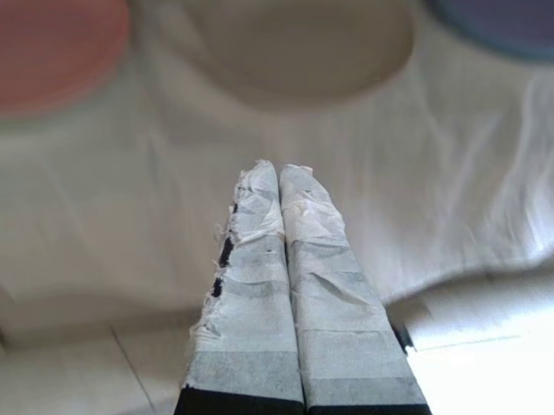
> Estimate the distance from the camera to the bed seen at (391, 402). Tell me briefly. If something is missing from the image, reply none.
none
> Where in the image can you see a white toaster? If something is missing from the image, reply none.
none
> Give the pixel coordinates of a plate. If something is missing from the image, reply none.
(293, 37)
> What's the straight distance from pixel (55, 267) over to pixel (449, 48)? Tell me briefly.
roughly 0.454 m
